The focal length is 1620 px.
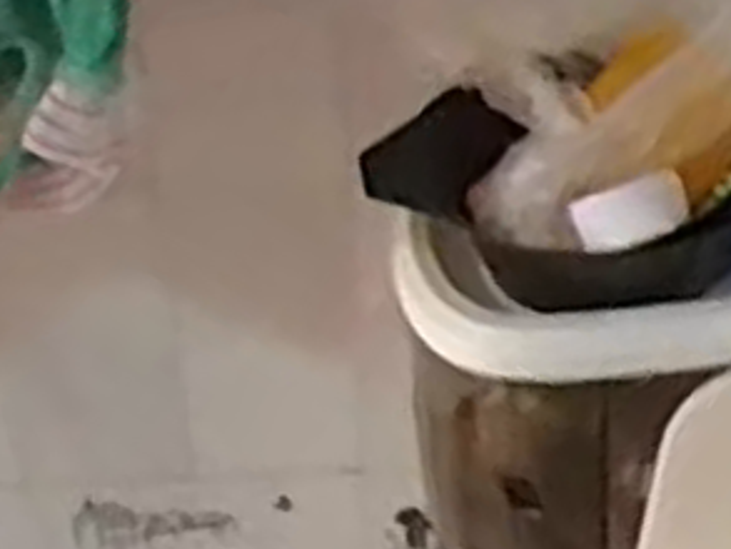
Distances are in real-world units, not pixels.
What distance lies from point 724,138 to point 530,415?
0.360 ft

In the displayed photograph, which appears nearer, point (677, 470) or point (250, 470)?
point (677, 470)

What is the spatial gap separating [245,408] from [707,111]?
0.26m

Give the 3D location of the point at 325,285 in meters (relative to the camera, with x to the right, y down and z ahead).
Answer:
(-0.016, 0.005, 0.663)

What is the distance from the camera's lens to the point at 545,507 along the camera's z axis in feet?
1.82

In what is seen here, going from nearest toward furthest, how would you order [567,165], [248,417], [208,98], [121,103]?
[121,103]
[567,165]
[208,98]
[248,417]

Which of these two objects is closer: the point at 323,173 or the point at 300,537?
the point at 323,173

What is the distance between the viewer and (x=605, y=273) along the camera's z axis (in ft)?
1.66

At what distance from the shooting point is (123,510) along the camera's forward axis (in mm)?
714

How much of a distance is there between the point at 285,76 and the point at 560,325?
14.6 cm

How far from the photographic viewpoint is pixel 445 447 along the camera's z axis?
1.865ft

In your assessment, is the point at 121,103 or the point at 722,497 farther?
the point at 722,497

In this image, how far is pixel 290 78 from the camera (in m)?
0.59

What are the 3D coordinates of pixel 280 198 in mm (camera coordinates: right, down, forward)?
(-33, -30, 627)

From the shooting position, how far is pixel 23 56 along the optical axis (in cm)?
44.8

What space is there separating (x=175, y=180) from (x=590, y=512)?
0.19 meters

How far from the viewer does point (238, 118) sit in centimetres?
59.1

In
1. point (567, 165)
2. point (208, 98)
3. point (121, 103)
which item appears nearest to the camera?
point (121, 103)

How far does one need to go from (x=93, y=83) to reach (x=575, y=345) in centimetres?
17.5

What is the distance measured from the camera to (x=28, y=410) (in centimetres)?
67.9

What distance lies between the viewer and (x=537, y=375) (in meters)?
0.52

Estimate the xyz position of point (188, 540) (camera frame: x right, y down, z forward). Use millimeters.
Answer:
(-80, 119, 730)

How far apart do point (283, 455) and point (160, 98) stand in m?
0.20
